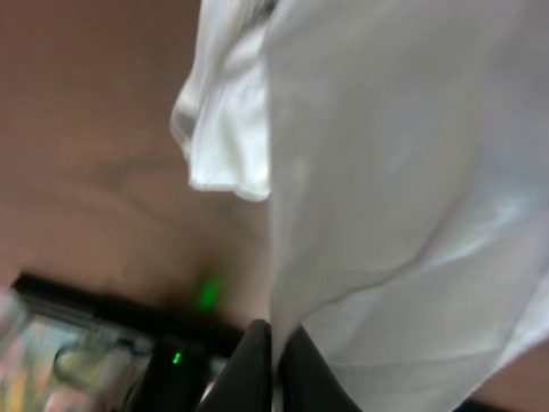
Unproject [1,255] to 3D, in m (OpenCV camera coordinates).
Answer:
(-0.291, 0.053, 0.394)

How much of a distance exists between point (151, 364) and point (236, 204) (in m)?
0.211

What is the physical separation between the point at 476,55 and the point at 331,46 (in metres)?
0.064

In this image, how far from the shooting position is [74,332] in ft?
1.331

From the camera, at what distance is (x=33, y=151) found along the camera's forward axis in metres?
0.273

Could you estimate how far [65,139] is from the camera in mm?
255

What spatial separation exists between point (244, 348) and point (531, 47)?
0.174 meters

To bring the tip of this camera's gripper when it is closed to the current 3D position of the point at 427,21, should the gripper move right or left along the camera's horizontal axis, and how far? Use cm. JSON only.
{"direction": "right", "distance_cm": 6.8}

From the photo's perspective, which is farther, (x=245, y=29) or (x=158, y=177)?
(x=158, y=177)

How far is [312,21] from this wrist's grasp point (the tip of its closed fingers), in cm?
13.6

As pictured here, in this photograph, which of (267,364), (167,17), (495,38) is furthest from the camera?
(167,17)

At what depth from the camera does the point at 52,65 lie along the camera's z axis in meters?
0.219

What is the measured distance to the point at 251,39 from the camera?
6.44 inches

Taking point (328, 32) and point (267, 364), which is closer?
point (267, 364)

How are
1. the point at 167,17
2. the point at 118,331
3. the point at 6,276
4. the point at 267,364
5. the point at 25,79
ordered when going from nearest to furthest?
the point at 267,364, the point at 167,17, the point at 25,79, the point at 118,331, the point at 6,276

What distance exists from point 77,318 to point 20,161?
0.612ft

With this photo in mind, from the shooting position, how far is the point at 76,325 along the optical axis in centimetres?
39.8

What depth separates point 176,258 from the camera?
31.0 cm

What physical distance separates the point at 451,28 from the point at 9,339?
3.422 ft

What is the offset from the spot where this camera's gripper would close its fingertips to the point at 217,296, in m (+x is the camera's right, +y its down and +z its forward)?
(-0.050, 0.047, 0.237)

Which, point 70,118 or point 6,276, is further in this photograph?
point 6,276

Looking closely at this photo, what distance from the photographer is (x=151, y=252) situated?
1.032ft

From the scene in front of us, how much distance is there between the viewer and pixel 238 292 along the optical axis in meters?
0.318

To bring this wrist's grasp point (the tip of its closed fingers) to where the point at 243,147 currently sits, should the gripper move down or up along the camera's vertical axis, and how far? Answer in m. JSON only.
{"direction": "up", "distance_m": 0.065}

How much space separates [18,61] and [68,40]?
4.4cm

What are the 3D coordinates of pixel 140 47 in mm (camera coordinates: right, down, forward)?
(-71, -84, 196)

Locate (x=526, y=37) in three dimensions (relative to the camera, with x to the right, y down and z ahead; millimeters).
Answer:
(109, -73, 158)
